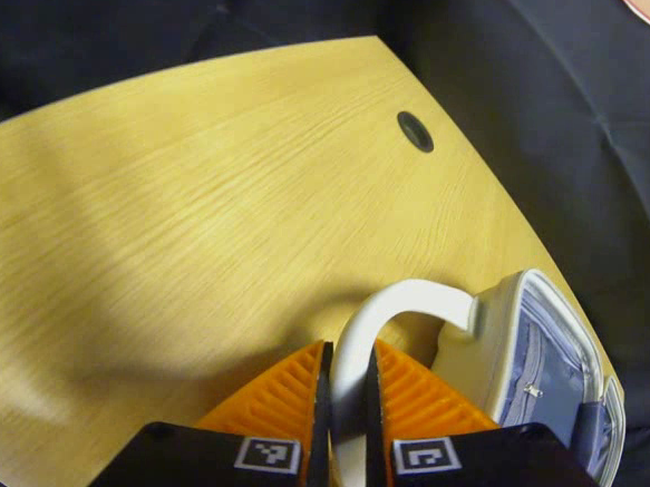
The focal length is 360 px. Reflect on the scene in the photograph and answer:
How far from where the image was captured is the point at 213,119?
165mm

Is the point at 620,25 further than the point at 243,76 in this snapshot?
Yes

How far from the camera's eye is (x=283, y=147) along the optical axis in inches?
7.55

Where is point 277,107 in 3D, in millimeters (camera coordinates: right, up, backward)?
(-31, 93, -199)

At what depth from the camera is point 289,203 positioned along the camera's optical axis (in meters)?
0.18

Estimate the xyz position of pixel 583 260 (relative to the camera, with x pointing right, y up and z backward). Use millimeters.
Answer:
(408, -46, -456)

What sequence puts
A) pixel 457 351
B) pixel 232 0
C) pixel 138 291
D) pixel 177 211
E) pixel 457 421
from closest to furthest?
pixel 457 421 < pixel 138 291 < pixel 177 211 < pixel 457 351 < pixel 232 0

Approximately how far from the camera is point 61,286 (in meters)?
0.10

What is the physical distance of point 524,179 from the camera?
0.42 m

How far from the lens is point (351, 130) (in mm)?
244

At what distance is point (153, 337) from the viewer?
11.2 centimetres

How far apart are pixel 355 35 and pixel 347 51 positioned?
0.14m

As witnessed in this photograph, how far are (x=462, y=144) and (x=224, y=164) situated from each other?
33.4cm

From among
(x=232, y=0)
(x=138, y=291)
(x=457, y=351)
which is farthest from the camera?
(x=232, y=0)

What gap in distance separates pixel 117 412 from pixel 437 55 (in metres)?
0.48

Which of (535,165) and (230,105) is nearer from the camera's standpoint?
(230,105)

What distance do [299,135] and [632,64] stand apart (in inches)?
16.53

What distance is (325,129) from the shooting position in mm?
222

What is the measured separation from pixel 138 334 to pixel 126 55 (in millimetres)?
451

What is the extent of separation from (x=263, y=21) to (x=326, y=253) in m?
0.44

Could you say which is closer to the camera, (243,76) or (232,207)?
(232,207)

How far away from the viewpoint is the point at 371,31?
1.250 ft

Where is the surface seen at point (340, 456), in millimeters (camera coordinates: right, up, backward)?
(3, -86, -103)
